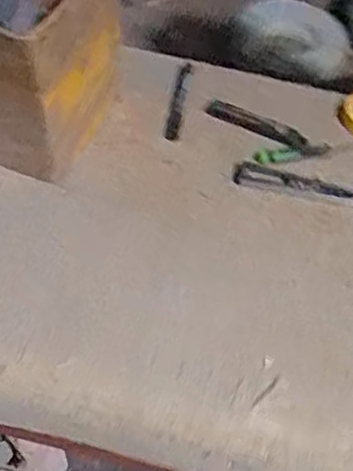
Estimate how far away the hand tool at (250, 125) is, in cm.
76.5
